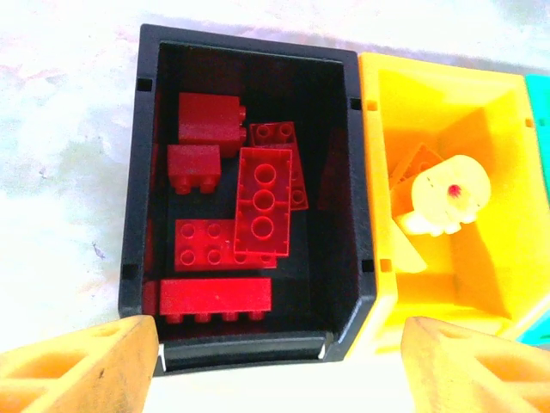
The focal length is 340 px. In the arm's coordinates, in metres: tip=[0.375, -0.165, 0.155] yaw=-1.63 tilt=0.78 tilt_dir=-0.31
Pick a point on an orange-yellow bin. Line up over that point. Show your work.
Orange-yellow bin: pixel (484, 283)
Spot straight below the gripper: (235, 300)
Gap right in the picture ≈ 0.179 m
Gap up in the picture ≈ 0.012 m
Picture right, in the arm's axes = (cos(yaw), sin(yaw)) = (cos(-1.63), sin(-1.63)) = (-0.059, -0.998)
Picture up, in the arm's axes = (-sin(yaw), cos(yaw)) = (0.998, -0.059)
Move = gap right × picture right + gap up × picture up = 0.179 × (-0.059, -0.998) + 0.012 × (0.998, -0.059) = (0.001, -0.179) m
Goal = tip + move = (0.375, -0.165) + (0.001, -0.179) = (0.376, -0.344) m
Distance to move = √(0.001² + (-0.179)²) = 0.179 m
Lined up to begin with (within 0.02 m)? 0.179 ≥ 0.02, so no
